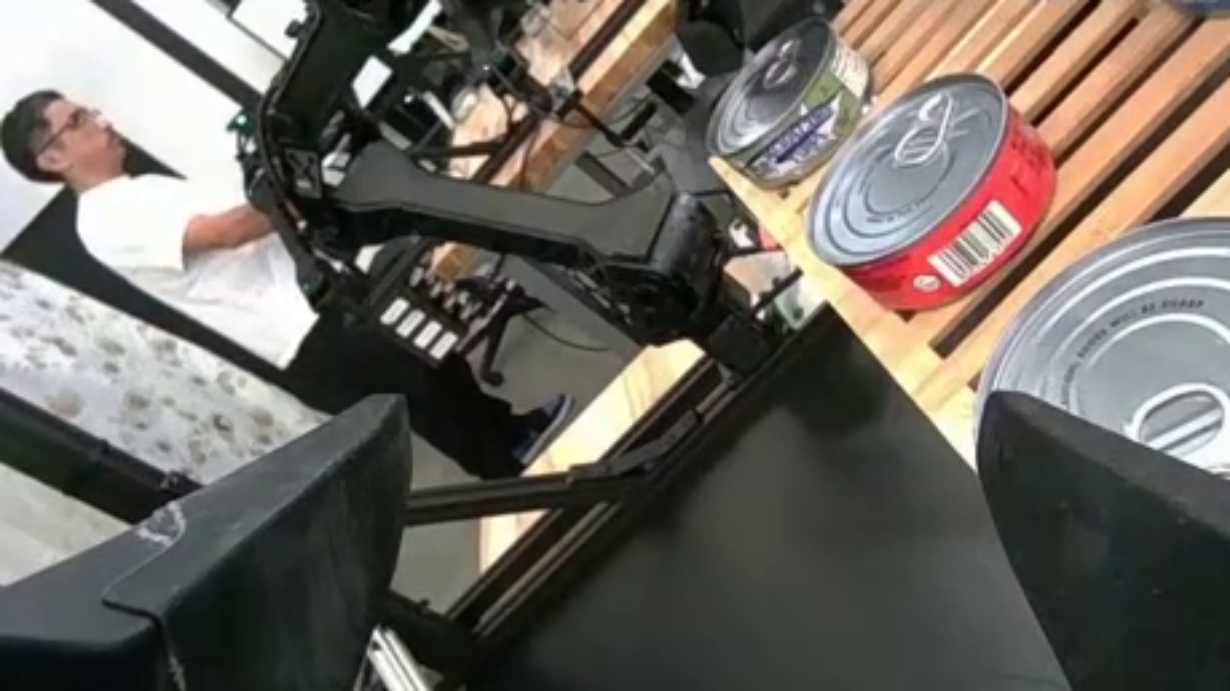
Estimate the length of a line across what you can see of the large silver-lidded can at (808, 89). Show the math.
Physical size ≈ 8.0 cm
Edges: (733, 165), (850, 48)
Size in pixels = √((850 − 733)² + (165 − 48)²) = 165 px
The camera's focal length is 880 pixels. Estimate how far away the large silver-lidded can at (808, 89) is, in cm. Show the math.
Depth = focal length × physical size ÷ size in pixels = 880 × 8.0 ÷ 165 = 42.7 cm
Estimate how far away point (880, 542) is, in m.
0.489
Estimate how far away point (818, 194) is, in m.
0.351
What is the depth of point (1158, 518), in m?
0.076
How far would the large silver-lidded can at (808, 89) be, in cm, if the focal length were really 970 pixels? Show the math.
Depth = focal length × physical size ÷ size in pixels = 970 × 8.0 ÷ 165 = 47.0 cm
